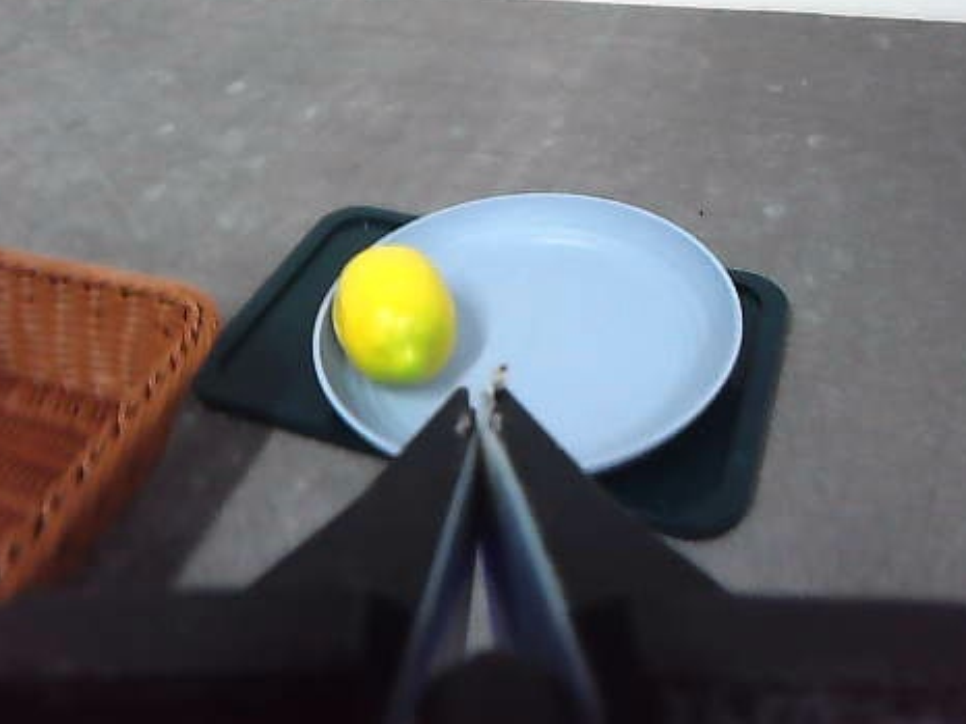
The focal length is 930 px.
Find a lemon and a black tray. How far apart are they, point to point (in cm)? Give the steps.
Lemon: pixel (392, 312), depth: about 41.1 cm
Black tray: pixel (693, 488), depth: about 38.3 cm
Difference across the image: about 14.4 cm
Depth difference = 41.1 - 38.3 = 2.8 cm
Distance = sqrt(difference across the image^2 + depth difference^2) = sqrt(14.4^2 + 2.8^2) = 14.7 cm
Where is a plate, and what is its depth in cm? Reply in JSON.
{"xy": [604, 308], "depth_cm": 46.6}
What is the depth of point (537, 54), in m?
0.725
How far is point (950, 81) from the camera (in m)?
0.639
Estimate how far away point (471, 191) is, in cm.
58.0
